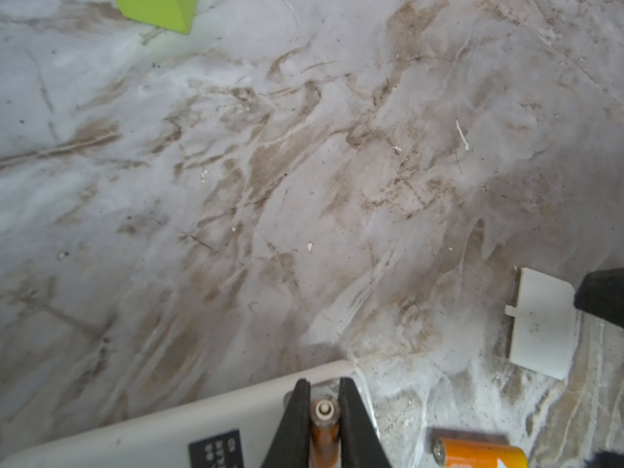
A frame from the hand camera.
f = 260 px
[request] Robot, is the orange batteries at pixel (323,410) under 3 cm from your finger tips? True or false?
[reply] True
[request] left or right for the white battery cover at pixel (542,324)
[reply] right
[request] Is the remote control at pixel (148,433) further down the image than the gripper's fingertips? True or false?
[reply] True
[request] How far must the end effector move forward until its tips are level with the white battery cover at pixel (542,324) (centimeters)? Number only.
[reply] 4
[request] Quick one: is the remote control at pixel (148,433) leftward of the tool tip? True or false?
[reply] True
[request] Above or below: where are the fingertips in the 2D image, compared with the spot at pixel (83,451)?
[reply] Above
